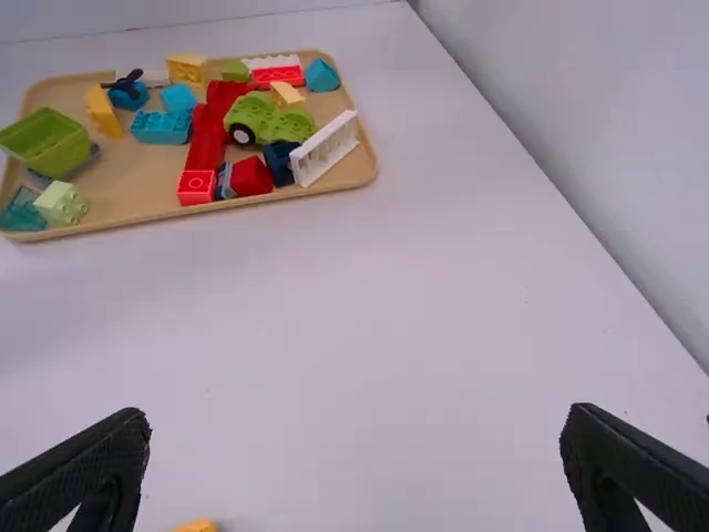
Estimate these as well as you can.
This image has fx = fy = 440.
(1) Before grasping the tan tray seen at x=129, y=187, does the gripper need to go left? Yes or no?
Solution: Yes.
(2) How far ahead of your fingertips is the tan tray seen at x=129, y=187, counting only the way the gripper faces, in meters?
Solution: 0.368 m.
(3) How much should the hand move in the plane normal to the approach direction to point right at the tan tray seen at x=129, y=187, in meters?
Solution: Left by 0.237 m / down by 0.044 m.
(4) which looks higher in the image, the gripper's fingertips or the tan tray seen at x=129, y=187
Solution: The tan tray seen at x=129, y=187.
